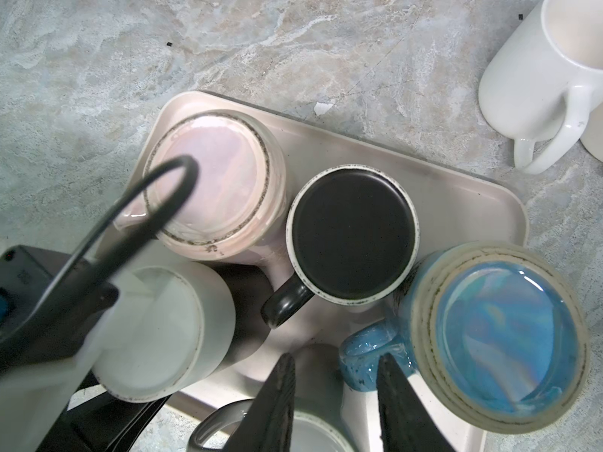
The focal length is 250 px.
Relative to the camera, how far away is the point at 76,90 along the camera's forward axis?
1.059 feet

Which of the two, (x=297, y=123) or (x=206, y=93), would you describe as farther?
(x=206, y=93)

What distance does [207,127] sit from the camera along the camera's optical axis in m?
0.16

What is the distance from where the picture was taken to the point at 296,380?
0.522 ft

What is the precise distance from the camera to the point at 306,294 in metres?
0.17

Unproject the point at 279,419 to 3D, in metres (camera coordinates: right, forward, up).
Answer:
(-0.006, 0.072, -0.050)

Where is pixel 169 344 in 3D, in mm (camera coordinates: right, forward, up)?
(-72, 152, -62)

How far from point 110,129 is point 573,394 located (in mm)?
424

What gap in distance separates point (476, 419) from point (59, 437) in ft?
0.62

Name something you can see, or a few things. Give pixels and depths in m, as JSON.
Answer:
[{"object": "inverted off-white mug", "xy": [151, 332], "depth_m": 0.155}, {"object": "pink mug", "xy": [213, 179], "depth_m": 0.154}, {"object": "inverted blue mug", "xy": [503, 352], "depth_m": 0.111}, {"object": "black mug", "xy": [351, 234], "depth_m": 0.154}, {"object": "beige tray", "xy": [472, 203], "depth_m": 0.231}]

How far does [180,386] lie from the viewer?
5.94 inches

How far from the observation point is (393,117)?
0.27 metres

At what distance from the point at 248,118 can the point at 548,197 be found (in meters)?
0.28

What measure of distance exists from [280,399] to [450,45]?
35.4 centimetres

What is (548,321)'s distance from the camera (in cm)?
10.9

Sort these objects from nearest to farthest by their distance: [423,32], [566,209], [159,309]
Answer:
[159,309] < [566,209] < [423,32]

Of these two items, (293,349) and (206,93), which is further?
(206,93)

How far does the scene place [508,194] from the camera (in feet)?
0.72
